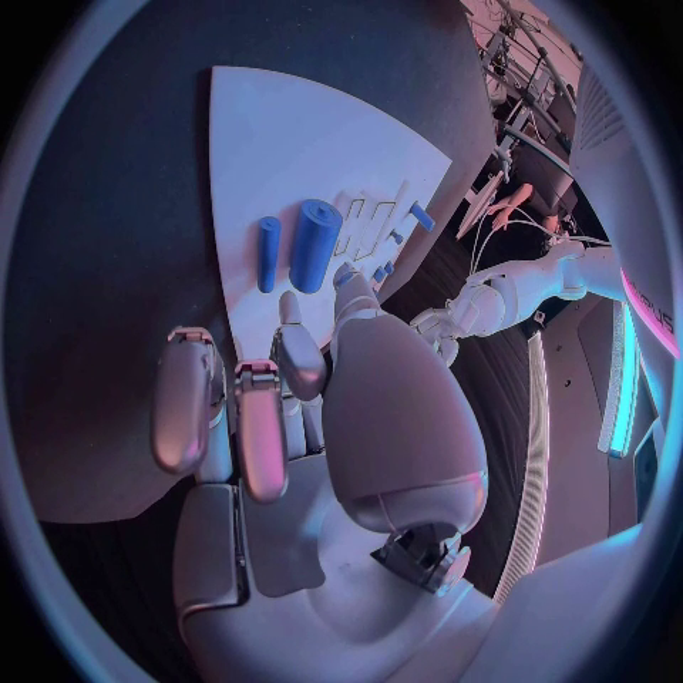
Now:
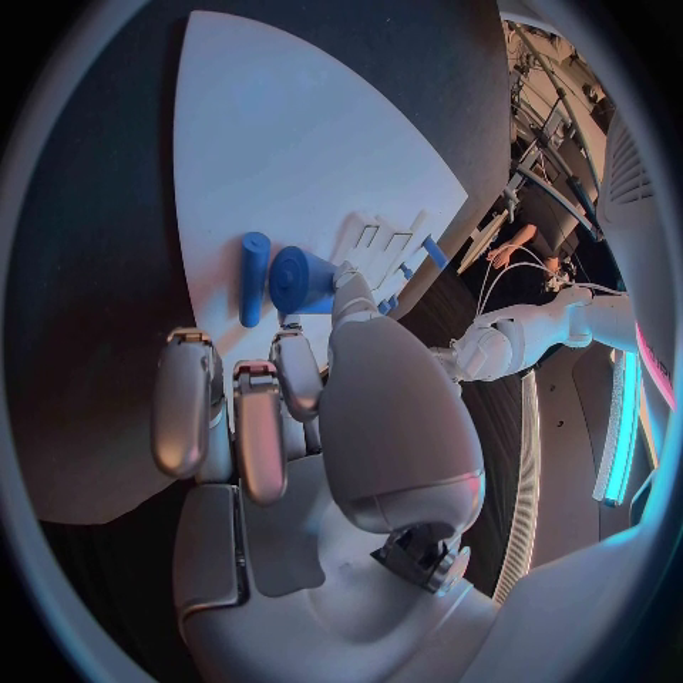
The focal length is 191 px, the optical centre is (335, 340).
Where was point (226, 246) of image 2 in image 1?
[249, 227]
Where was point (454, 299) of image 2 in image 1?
[455, 264]
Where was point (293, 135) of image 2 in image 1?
[290, 142]
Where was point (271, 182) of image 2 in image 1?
[276, 178]
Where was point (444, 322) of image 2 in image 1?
[446, 287]
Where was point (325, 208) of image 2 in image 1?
[318, 191]
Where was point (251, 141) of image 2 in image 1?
[261, 152]
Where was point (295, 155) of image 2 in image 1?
[292, 156]
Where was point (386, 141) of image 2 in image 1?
[362, 130]
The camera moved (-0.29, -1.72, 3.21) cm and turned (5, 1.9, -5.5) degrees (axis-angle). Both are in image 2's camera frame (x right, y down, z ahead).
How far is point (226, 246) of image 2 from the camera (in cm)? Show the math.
Match in image 1: (249, 227)
Lens distortion: too large to triangulate
Depth ~ 8.2 cm
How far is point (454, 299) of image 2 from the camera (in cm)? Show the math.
Match in image 1: (455, 264)
Lens distortion: too large to triangulate
Depth ~ 170.1 cm
